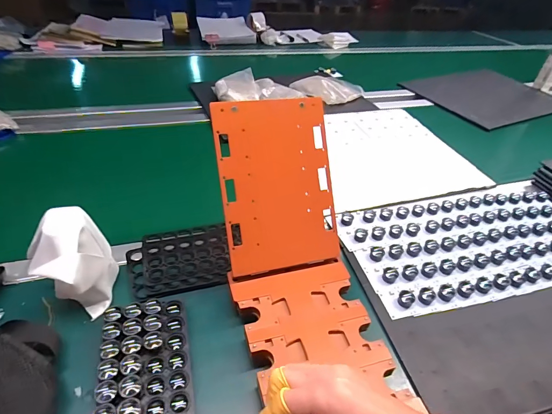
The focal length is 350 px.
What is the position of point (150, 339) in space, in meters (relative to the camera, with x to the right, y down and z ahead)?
(-0.147, 0.156, 0.408)

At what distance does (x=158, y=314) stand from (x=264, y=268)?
0.481 ft

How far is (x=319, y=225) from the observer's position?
0.503 meters

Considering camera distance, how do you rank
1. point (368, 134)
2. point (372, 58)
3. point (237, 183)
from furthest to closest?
point (372, 58) > point (368, 134) > point (237, 183)

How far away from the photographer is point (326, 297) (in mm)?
472

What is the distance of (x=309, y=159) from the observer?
49.6 cm

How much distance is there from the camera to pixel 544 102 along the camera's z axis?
3.957ft

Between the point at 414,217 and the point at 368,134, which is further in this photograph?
the point at 368,134

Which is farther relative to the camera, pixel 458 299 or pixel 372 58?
pixel 372 58

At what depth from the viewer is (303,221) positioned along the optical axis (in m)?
0.494

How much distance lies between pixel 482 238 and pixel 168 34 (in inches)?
49.29

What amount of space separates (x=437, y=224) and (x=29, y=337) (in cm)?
62.9

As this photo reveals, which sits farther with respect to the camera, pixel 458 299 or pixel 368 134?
pixel 368 134

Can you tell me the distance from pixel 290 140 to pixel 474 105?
100.1cm

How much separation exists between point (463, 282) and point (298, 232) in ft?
0.869

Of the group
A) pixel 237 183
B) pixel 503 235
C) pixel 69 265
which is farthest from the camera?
pixel 503 235

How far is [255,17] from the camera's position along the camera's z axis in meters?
1.471

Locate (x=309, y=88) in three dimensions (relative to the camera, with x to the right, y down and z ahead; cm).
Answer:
(9.8, -34.8, 102.4)

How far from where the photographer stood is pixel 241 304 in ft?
1.478

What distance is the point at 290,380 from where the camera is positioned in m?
0.265

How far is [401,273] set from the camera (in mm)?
533

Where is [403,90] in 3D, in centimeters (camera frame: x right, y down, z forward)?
(43.4, -39.6, 118.0)

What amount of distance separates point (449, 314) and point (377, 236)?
0.160 m
